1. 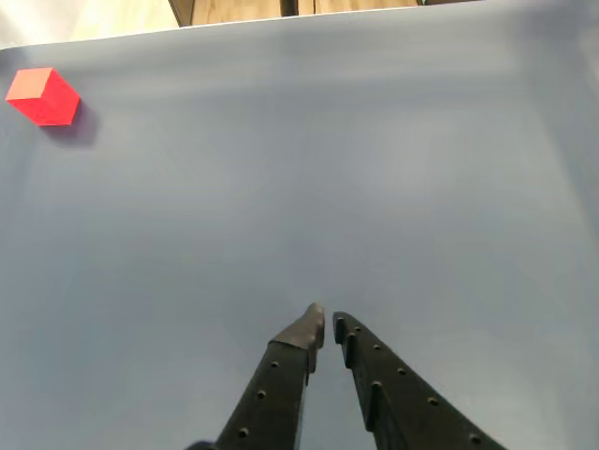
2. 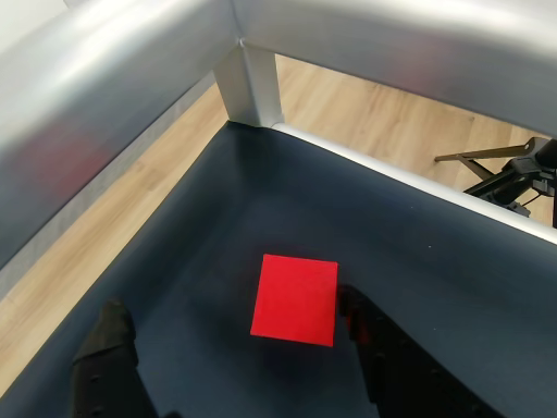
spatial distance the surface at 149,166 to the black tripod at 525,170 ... 46.9 in.
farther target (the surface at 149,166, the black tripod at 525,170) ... The surface at 149,166.
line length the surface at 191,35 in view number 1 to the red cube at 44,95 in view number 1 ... 4.9 in.
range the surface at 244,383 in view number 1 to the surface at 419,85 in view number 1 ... 9.4 in.
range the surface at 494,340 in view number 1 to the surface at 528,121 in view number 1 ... 6.1 in.
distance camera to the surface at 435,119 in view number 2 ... 42.3 in.
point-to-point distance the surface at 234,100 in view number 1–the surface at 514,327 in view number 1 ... 9.4 in.
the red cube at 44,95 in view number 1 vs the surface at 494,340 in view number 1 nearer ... The surface at 494,340 in view number 1.
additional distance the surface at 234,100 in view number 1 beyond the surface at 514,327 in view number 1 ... 2.1 in.
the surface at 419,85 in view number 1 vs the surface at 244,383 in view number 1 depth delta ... 2.5 in.
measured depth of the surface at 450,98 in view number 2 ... 3.6 in.
